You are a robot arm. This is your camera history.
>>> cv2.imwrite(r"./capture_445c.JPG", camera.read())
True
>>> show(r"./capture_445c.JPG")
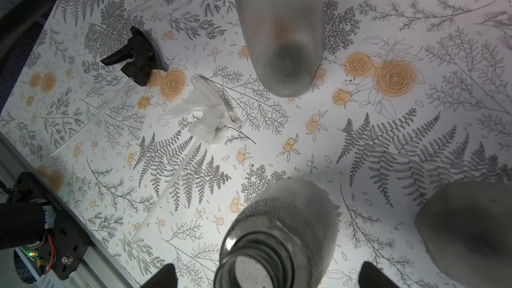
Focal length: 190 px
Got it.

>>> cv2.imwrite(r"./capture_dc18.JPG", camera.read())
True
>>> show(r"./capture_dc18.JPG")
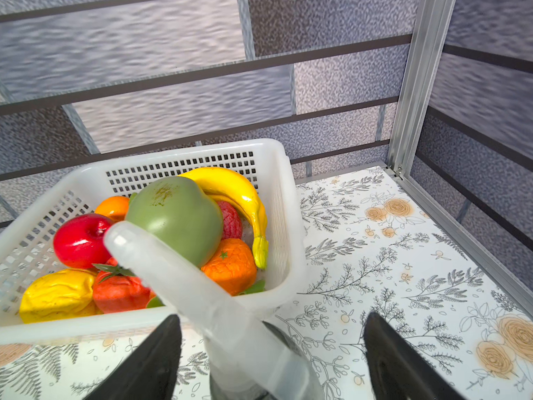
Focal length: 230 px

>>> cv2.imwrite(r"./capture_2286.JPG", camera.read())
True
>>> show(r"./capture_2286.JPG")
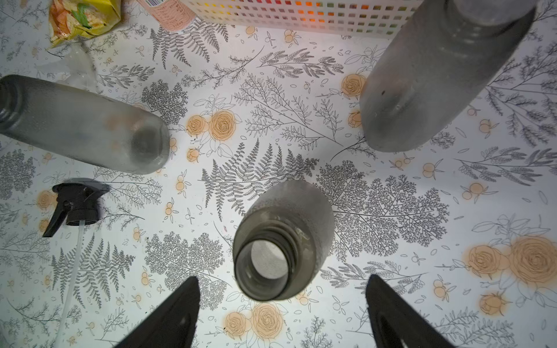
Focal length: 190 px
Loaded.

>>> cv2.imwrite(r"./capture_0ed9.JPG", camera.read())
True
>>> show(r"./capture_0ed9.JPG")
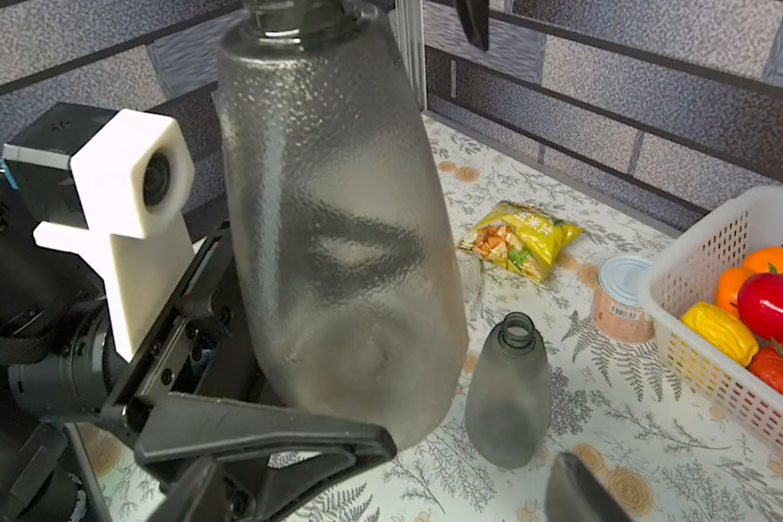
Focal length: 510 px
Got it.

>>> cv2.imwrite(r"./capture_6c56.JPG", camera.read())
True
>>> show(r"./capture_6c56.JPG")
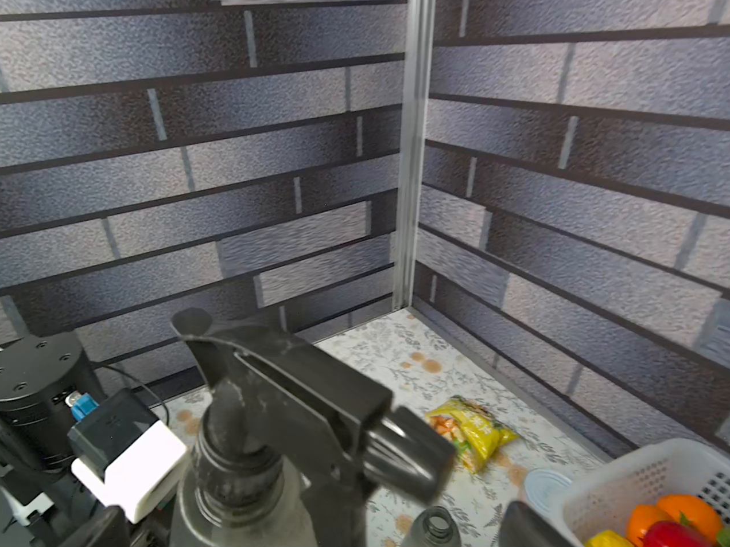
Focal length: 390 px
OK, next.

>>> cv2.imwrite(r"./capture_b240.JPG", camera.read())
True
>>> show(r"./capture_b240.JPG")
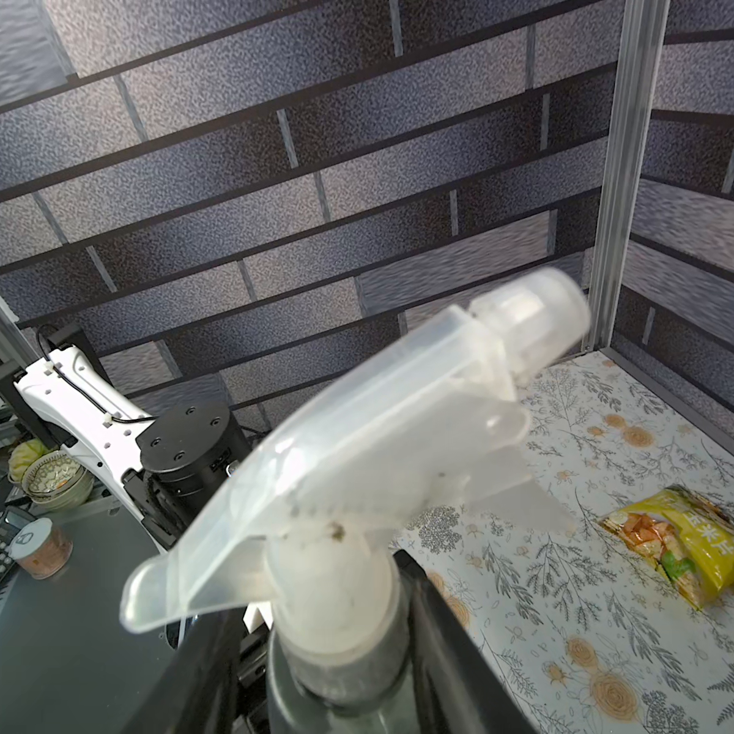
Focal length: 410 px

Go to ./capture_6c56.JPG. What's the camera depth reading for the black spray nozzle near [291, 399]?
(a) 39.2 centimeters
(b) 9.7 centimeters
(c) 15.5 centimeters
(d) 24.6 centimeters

b

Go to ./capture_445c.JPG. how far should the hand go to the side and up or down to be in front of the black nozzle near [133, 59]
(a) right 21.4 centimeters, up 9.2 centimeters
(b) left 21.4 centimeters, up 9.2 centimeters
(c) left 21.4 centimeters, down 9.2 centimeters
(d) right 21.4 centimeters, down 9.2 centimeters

b

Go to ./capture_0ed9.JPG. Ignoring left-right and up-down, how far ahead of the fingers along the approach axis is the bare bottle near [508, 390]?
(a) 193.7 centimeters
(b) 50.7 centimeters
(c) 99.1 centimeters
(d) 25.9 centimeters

d

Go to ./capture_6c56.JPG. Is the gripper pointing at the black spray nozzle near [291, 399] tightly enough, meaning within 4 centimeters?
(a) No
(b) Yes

b

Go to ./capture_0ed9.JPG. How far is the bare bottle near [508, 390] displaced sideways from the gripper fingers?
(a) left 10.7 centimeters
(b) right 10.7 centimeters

b

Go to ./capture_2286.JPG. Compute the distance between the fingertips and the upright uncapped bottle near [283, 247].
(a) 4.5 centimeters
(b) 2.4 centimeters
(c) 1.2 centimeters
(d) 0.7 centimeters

b

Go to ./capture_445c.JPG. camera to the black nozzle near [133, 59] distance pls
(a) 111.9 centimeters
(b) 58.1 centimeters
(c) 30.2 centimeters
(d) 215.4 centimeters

c

